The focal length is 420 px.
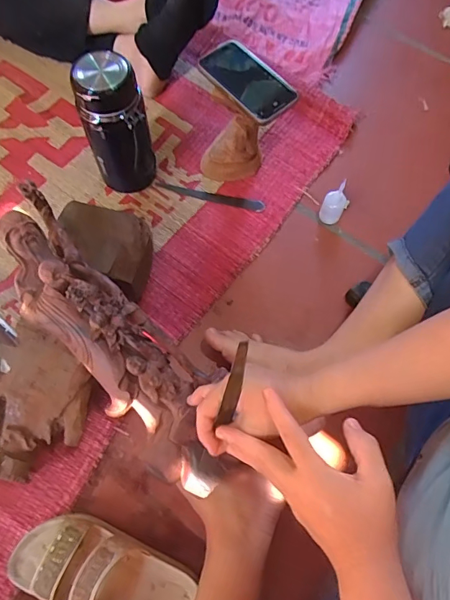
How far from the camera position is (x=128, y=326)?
0.472 metres

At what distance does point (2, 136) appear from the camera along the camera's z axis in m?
0.769

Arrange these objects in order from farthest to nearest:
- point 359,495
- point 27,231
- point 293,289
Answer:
point 293,289 → point 27,231 → point 359,495

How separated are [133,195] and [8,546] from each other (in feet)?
1.781

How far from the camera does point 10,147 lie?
76.1 centimetres

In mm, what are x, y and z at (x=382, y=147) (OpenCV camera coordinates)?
(298, -289, 797)

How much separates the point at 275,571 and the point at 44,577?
0.272 m

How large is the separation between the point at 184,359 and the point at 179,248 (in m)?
0.258

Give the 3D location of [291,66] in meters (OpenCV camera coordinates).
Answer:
(0.135, -0.472, 0.850)

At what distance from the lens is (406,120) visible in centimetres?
81.6

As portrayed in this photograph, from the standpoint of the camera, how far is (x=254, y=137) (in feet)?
2.247

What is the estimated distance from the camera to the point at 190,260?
686 millimetres

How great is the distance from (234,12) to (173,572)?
100.6 centimetres

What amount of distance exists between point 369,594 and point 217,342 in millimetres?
344

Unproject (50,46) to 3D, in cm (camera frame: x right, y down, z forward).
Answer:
(-32.3, -46.8, 77.7)

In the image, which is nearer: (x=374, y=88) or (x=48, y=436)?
(x=48, y=436)

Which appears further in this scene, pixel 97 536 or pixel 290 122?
pixel 290 122

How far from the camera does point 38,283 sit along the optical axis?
48.3cm

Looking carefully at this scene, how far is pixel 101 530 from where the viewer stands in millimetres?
516

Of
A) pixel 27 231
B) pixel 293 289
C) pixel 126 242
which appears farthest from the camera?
pixel 293 289

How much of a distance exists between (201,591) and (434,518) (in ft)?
0.801

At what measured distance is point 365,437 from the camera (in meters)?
0.343

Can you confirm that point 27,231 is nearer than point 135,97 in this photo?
Yes
